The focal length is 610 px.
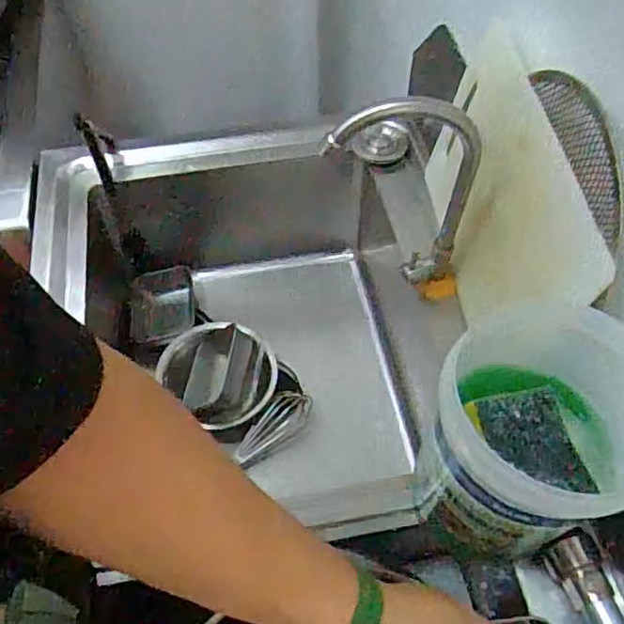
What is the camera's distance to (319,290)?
41.02 inches

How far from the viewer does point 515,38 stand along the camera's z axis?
0.670m

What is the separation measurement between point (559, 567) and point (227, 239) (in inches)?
27.47

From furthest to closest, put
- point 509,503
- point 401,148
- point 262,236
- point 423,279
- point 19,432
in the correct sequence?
point 262,236, point 401,148, point 423,279, point 509,503, point 19,432

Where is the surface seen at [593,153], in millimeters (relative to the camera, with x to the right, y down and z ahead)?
(235, -132, 505)

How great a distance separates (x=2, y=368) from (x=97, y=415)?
0.165 ft

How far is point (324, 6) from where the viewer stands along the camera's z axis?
4.087 feet

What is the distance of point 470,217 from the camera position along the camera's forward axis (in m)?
0.676

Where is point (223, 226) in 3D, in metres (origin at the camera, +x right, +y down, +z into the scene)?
(-0.146, -0.140, 0.998)

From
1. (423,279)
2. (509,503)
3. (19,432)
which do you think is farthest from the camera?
(423,279)

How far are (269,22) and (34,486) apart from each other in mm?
1289

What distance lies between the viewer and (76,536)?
318 mm

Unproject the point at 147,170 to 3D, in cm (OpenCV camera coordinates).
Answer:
(-24.1, -20.7, 88.6)

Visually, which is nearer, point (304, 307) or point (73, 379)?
point (73, 379)

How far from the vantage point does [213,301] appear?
1.051 m

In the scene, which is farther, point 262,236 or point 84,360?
point 262,236

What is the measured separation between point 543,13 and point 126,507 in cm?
63.1

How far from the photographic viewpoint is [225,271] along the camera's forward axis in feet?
3.453

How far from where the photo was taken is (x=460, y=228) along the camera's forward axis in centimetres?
68.7

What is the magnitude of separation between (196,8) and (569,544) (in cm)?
129.6

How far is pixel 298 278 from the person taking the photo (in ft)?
3.441

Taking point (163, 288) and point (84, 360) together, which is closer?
point (84, 360)

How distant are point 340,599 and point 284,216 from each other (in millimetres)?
700
